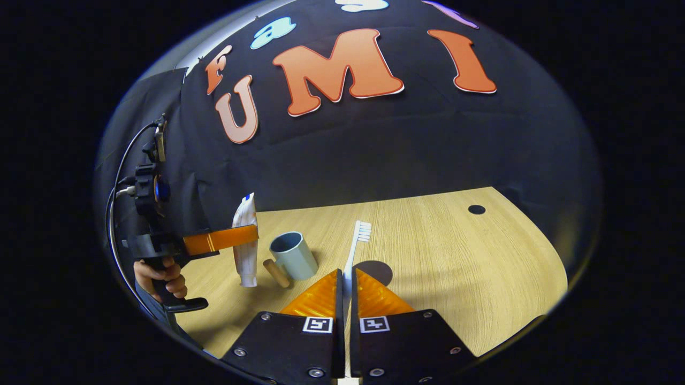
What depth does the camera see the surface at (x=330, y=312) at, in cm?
7.8 cm
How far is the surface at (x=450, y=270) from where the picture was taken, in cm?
24.2 cm
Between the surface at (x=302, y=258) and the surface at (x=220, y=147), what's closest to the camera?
the surface at (x=302, y=258)
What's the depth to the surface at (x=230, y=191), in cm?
81.2 cm
